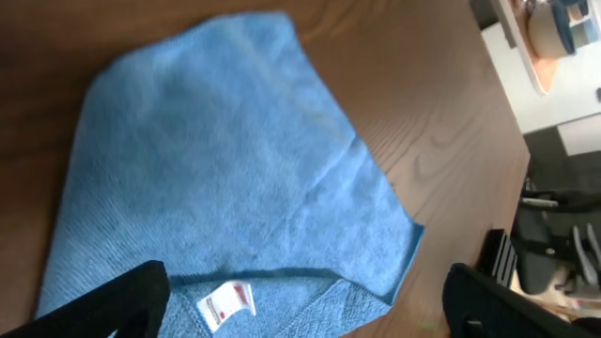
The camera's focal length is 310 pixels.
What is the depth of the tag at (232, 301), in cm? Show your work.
Actual size ≈ 3.2 cm
Edge pixels: (201, 315), (251, 294)
Size in the image = √((251 - 201)² + (315 - 294)²) = 54 px
Distance from the camera = focal length × actual size / size in the image = 310 × 3.2 / 54 = 18.4 cm
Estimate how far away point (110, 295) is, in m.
0.07
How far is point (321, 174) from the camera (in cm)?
27.4
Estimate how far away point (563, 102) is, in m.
2.80
